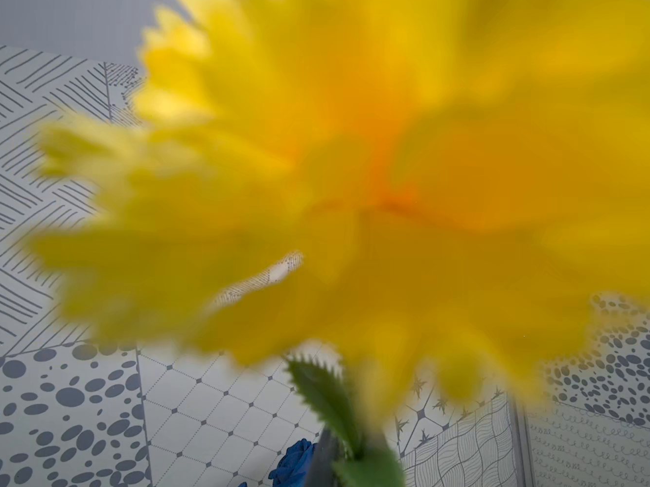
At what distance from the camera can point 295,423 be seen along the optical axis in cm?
54.7

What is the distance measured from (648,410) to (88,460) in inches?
36.84

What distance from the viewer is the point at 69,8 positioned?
1.796 ft

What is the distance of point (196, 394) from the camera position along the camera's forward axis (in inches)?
19.02

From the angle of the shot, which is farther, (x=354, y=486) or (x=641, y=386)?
(x=641, y=386)

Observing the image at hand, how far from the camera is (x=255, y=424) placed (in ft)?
1.699

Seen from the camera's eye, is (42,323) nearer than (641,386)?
Yes

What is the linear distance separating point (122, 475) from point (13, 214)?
12.69 inches

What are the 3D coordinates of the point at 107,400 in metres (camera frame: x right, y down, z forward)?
(-0.270, 0.185, 0.436)

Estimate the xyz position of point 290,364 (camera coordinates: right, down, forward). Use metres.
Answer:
(-0.008, 0.027, 0.080)

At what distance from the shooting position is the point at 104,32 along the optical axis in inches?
22.31

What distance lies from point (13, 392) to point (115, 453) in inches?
5.09

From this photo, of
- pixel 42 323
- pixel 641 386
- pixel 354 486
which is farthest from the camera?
pixel 641 386

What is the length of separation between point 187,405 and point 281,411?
143 millimetres

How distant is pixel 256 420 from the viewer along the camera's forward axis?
518mm

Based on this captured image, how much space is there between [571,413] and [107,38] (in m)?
1.159

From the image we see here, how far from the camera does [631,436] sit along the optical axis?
617 millimetres

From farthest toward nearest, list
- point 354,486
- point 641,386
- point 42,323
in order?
point 641,386, point 42,323, point 354,486

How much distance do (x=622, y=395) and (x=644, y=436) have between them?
7.5 cm

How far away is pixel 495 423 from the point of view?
2.612 ft

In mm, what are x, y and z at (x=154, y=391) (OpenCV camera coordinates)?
(-226, 186, 460)

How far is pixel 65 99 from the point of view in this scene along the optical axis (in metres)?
0.444

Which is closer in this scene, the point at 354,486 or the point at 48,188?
the point at 354,486
